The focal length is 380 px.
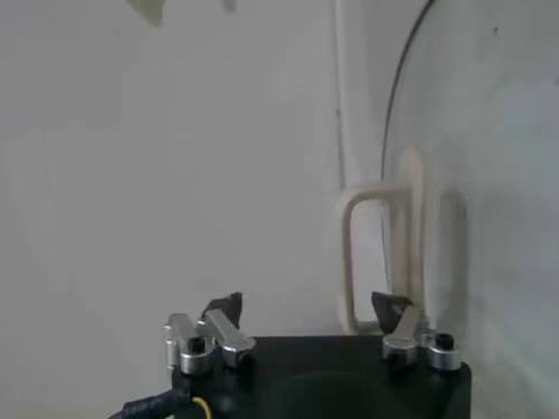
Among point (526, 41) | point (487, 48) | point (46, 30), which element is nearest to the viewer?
point (526, 41)

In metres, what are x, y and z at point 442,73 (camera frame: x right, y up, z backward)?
(0.097, 0.081, -0.219)

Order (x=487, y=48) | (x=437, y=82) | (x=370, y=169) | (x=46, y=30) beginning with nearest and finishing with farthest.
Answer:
(x=487, y=48) < (x=437, y=82) < (x=370, y=169) < (x=46, y=30)

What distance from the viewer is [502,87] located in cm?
16.5

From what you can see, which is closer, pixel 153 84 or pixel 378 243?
pixel 378 243

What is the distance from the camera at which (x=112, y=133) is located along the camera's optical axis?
573mm

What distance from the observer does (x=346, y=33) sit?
0.472 meters

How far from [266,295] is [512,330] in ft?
1.529

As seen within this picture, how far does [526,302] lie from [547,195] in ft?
0.164

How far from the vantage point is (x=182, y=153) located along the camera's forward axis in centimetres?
57.6

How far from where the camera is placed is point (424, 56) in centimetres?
24.0

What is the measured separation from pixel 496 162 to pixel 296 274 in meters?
0.456

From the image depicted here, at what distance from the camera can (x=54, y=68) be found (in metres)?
0.558

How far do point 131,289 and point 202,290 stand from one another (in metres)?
0.115

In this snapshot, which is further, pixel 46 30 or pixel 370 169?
pixel 46 30

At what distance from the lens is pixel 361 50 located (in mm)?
407

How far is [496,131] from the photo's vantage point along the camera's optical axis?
0.564 ft

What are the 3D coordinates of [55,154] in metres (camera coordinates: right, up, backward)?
(-0.344, 0.085, -0.579)

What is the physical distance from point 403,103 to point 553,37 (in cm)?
15.5

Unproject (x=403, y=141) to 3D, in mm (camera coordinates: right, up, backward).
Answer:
(99, 54, -295)

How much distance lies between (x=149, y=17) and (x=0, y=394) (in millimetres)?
669

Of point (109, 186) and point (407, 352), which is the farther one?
point (109, 186)

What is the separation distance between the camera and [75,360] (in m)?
0.635
